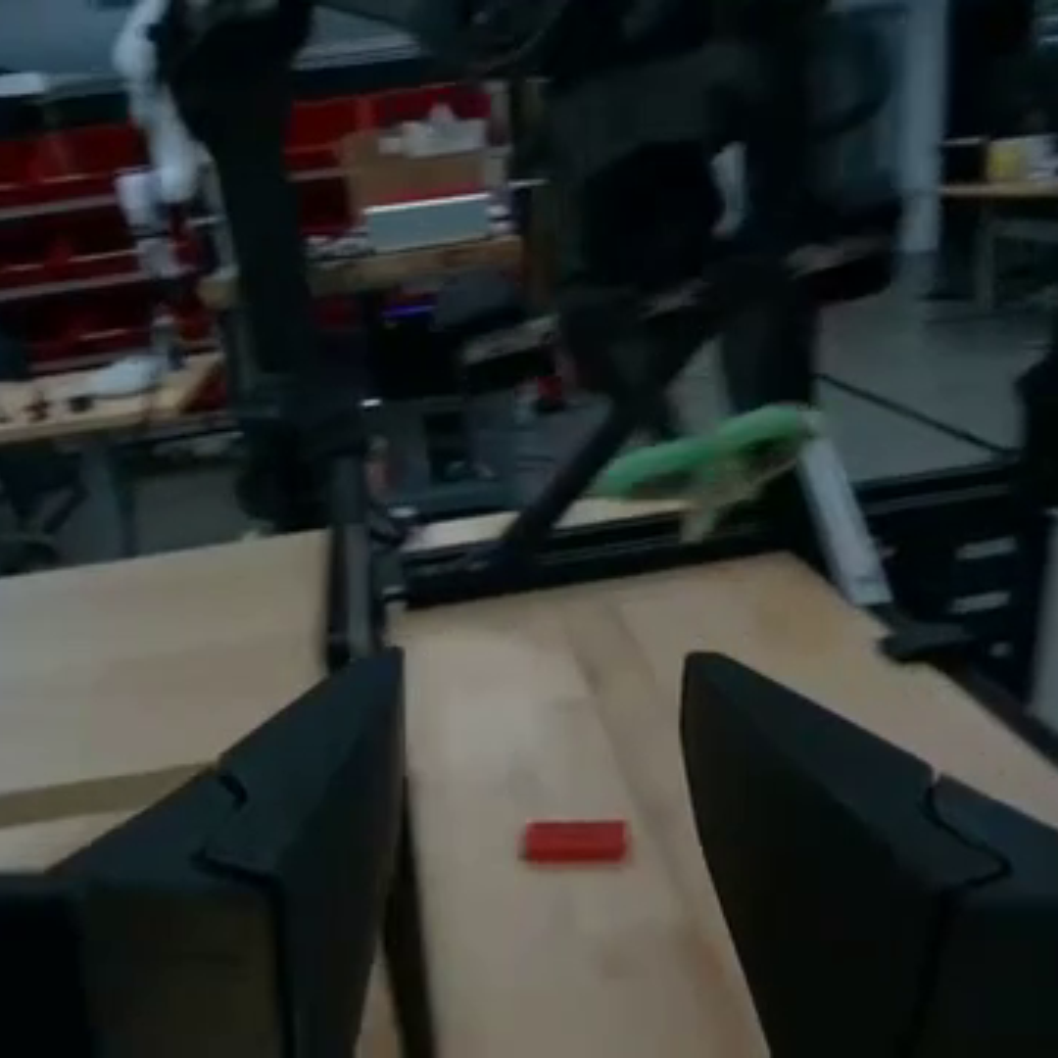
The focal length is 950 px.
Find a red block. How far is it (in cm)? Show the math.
Pixel: (571, 841)
Edges: (521, 841), (627, 841)
Apparent size = 627 - 521 = 106 px
Actual size ≈ 4.9 cm
Distance from the camera = focal length * actual size / apparent size = 950 * 4.9 / 106 = 43.9 cm
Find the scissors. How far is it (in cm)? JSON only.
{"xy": [703, 454], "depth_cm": 34.5}
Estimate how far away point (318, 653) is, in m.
0.335
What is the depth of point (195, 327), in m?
2.603
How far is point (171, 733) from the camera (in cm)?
29.4
